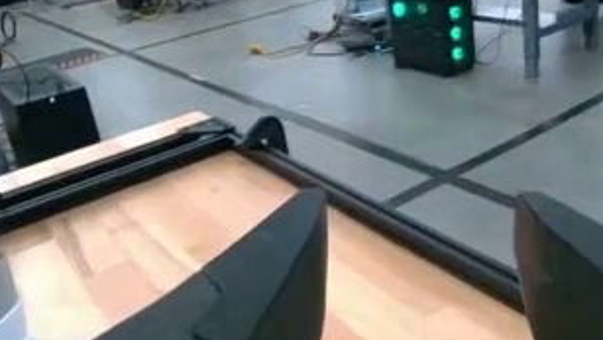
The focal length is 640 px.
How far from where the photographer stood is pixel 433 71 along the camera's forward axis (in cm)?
385.0

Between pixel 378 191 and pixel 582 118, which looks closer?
pixel 378 191

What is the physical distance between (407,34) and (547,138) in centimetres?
140.6

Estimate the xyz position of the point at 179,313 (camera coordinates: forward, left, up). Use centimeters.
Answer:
(6.8, 1.2, -1.5)

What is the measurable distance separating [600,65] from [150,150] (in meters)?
3.311

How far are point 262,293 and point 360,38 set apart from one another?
15.239 feet

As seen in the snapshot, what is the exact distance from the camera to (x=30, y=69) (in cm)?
302.6

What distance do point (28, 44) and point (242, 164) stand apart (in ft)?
16.560

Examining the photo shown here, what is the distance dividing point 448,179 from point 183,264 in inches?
82.70

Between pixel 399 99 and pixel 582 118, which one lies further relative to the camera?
pixel 399 99

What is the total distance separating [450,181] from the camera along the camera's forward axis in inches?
101.14

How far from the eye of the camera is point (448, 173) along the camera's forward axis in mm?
2644

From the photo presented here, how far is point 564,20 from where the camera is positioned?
375.6cm

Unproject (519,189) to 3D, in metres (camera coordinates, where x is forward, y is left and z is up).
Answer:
(2.416, -0.849, -0.076)

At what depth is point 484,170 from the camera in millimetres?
2607

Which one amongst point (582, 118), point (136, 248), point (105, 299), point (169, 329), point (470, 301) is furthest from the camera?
point (582, 118)

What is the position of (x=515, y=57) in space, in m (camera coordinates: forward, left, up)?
(3.892, -1.360, 0.708)

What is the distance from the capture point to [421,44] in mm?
3837

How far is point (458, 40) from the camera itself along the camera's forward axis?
368.6 centimetres

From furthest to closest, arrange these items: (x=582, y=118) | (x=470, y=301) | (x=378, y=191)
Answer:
1. (x=582, y=118)
2. (x=378, y=191)
3. (x=470, y=301)

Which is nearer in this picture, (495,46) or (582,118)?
(582,118)

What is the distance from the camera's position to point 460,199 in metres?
2.425

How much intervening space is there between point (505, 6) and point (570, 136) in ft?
6.161
